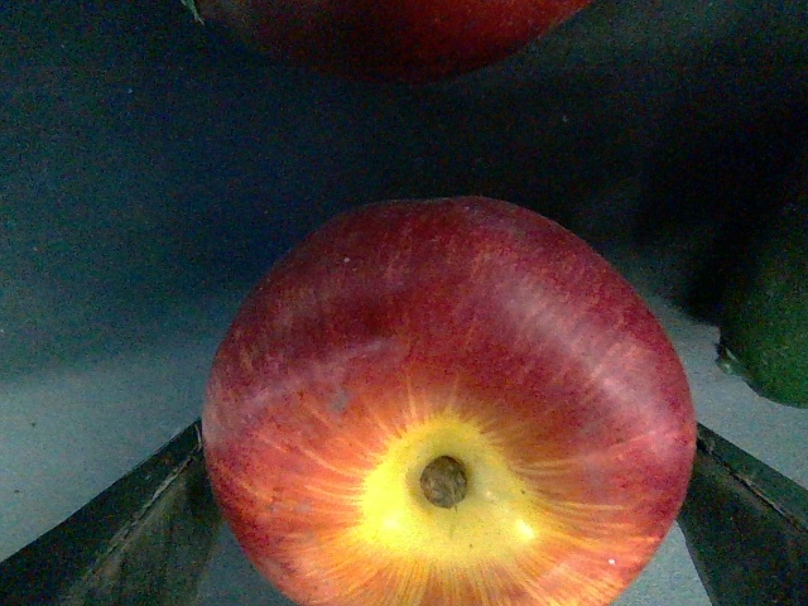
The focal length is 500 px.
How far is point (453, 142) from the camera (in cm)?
11.5
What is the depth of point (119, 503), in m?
0.07
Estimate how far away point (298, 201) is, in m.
0.12
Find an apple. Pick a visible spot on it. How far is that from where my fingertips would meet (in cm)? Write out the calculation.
Where the fingertips would meet: pixel (444, 422), depth ~ 10.0 cm
Apple: pixel (447, 415), depth ~ 6.6 cm
Forward = object depth - fingertip depth = 6.6 - 10.0 = -3.4 cm
Right of the fingertips ~ -0.2 cm
Down from the fingertips ~ -0.8 cm
Distance = sqrt(forward**2 + right**2 + down**2) = sqrt((-3.4)**2 + (-0.2)**2 + (-0.8)**2) = 3.5 cm
